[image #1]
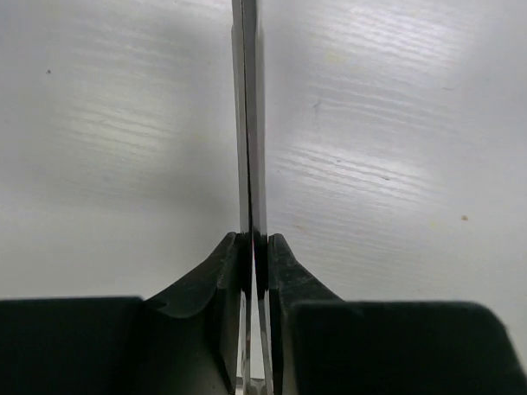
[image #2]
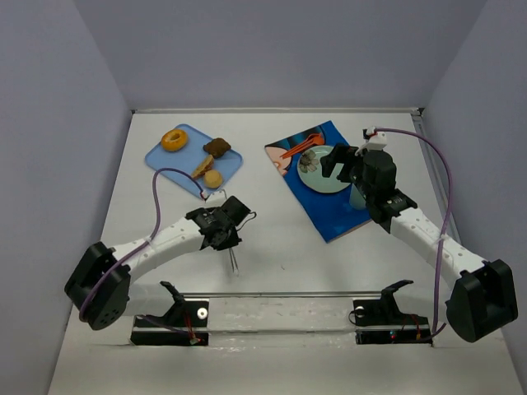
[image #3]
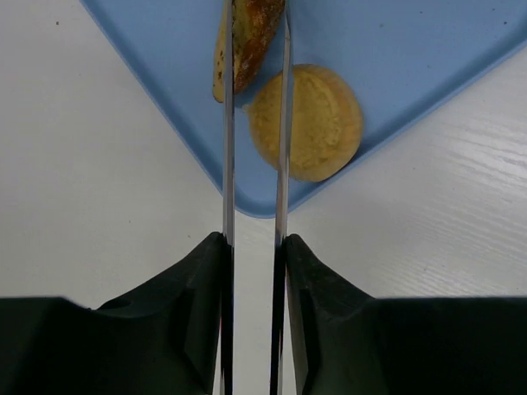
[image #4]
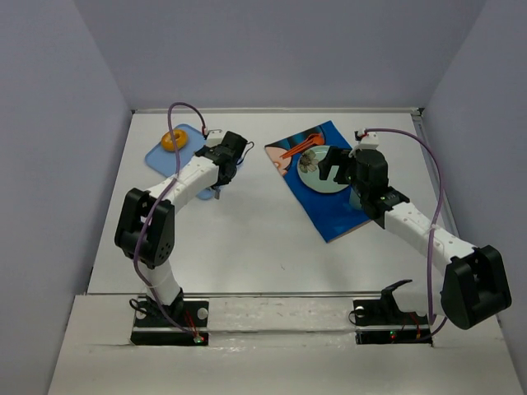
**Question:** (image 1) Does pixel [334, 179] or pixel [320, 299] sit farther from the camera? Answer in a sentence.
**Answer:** That would be pixel [334, 179].

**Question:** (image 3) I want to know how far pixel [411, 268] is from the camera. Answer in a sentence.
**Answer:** The camera is 8.5 inches from pixel [411, 268].

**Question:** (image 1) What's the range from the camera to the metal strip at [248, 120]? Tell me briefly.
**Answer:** Approximately 6.2 inches.

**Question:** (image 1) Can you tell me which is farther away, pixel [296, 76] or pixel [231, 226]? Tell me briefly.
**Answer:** Probably pixel [231, 226].

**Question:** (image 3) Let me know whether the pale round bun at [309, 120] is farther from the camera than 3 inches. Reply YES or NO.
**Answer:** YES

